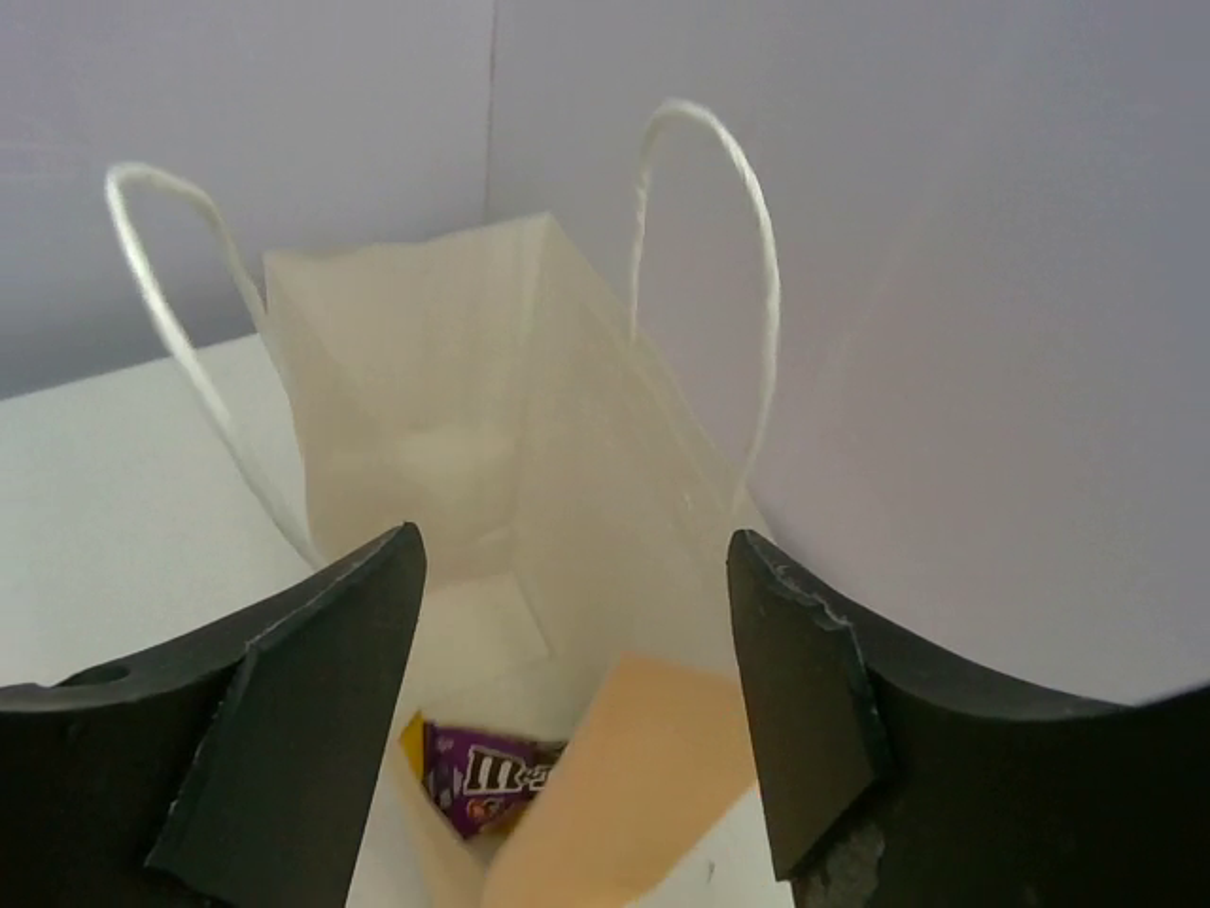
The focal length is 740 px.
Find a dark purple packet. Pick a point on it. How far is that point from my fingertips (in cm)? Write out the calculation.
Where the fingertips would meet: pixel (574, 547), depth: about 14.9 cm
Dark purple packet: pixel (488, 776), depth: about 39.0 cm
Forward = object depth - fingertip depth = 39.0 - 14.9 = 24.1 cm
Right of the fingertips: about -5.6 cm
Down from the fingertips: about 14.8 cm
Distance = sqrt(forward^2 + right^2 + down^2) = sqrt(24.1^2 + (-5.6)^2 + 14.8^2) = 28.8 cm
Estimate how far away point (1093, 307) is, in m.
0.31
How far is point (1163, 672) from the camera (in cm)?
33.9
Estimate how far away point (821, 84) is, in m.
0.38
